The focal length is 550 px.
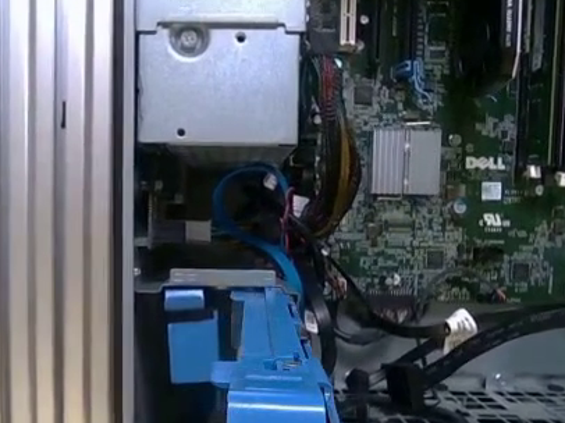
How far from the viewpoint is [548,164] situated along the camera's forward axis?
36.6 cm

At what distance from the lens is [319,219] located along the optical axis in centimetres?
30.6

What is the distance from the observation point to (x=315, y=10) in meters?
0.363

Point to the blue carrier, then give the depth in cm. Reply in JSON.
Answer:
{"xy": [279, 398], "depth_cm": 11.2}

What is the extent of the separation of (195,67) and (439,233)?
0.219 m

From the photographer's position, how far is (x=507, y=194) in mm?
378

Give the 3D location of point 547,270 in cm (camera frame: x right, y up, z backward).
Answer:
(17.5, -4.0, -38.2)

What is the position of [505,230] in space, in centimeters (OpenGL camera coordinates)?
(14.6, -1.3, -37.8)

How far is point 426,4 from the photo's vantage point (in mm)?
372

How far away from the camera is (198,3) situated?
21.6 centimetres

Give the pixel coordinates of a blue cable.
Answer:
(220, 201)

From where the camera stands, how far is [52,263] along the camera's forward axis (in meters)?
0.369

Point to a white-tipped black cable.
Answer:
(459,327)

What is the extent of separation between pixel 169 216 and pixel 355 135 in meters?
0.150

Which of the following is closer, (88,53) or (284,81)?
(284,81)

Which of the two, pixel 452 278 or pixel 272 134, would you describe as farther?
pixel 452 278

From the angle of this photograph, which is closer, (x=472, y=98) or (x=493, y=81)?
(x=493, y=81)

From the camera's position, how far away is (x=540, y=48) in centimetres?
36.1

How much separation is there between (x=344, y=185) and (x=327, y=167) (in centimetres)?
1.3

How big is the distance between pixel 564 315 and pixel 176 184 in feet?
0.576
